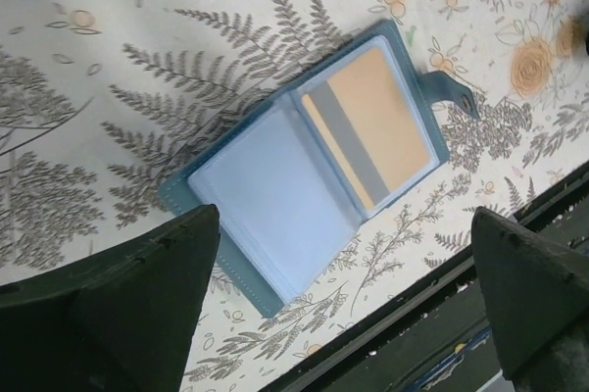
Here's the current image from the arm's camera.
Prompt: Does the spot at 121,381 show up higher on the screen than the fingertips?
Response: No.

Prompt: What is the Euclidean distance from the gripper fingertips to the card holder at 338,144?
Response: 9.5 centimetres.

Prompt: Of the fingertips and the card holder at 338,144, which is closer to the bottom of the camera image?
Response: The fingertips.

